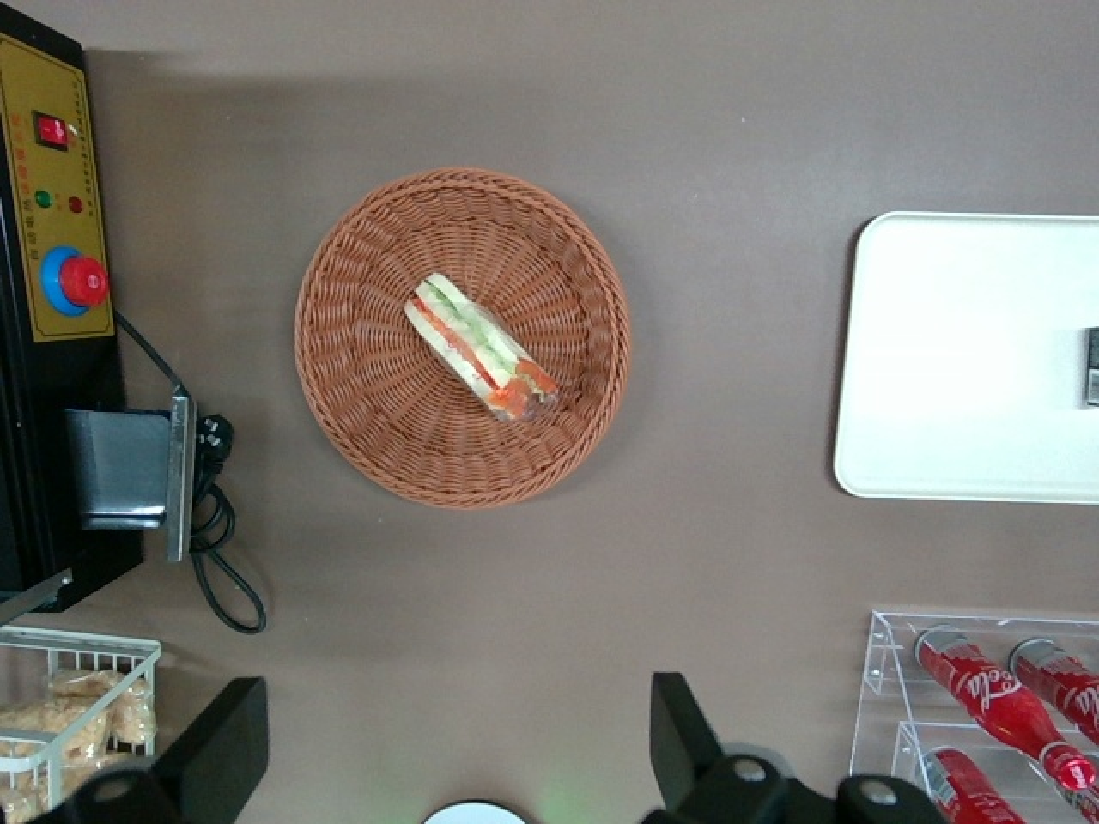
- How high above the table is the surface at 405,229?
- It's 18 mm up.
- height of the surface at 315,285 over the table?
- Its height is 51 mm.
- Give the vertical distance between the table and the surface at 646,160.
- Its height is 0 mm.
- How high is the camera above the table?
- It's 629 mm up.
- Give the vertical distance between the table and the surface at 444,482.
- It's 39 mm up.
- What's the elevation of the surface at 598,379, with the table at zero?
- It's 37 mm up.
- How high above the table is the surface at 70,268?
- Its height is 72 mm.
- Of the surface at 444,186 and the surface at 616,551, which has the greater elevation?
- The surface at 444,186 is higher.
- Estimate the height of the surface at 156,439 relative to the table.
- It's 59 mm up.
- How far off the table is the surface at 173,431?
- Its height is 75 mm.
